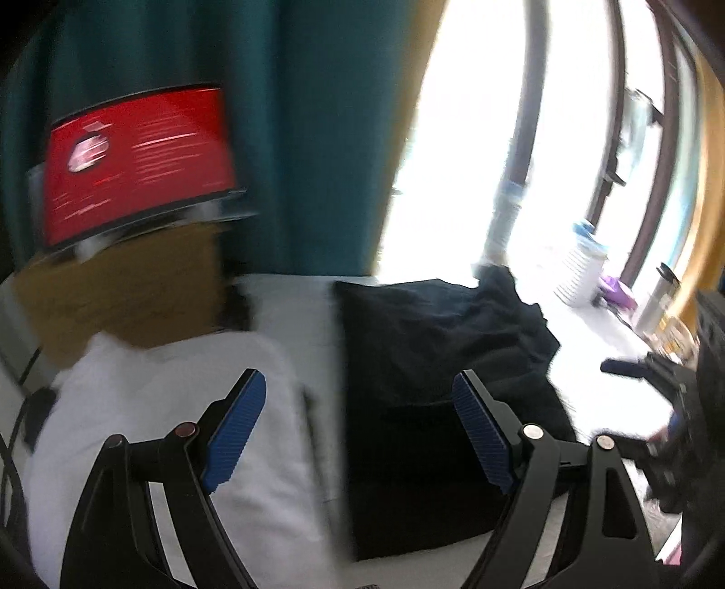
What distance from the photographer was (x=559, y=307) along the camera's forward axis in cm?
45.9

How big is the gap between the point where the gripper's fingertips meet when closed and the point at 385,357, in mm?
132

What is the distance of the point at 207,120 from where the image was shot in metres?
0.219

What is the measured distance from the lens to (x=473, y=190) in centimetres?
48.0

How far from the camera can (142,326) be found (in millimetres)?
209

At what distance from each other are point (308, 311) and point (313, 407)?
0.434 feet

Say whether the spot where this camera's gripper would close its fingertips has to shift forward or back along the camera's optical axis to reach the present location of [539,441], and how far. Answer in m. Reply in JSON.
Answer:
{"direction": "back", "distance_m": 0.071}

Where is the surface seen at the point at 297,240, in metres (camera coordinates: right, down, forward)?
(-0.089, -0.086, 0.380)

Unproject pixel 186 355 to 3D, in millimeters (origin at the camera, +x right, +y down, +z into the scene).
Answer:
(-137, 42, 188)

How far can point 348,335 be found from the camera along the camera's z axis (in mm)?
283

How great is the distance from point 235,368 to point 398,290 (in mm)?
213

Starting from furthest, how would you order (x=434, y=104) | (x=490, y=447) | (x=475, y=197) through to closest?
(x=475, y=197)
(x=434, y=104)
(x=490, y=447)

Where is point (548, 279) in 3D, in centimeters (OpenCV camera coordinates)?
(39.8, -4.7, 49.4)

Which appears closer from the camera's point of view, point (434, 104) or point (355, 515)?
point (355, 515)

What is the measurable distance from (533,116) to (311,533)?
66.0 centimetres

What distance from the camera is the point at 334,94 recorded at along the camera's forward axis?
0.761 feet

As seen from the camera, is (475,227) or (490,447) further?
(475,227)

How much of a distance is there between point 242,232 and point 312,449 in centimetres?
27.6

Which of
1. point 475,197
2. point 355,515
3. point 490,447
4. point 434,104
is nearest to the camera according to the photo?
point 490,447

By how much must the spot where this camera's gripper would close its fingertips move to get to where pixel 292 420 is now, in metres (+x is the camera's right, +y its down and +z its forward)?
(-0.048, 0.048, 0.050)

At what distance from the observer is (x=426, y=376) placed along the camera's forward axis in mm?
247

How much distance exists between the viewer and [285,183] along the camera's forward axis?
1.021 ft

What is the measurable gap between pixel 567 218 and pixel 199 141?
0.756 metres

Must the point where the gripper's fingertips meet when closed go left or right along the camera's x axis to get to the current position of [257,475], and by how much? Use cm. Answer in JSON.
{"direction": "left", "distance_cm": 6.1}

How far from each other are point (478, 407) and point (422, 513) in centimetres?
12.5

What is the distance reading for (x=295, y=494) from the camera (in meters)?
0.135

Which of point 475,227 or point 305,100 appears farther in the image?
point 475,227
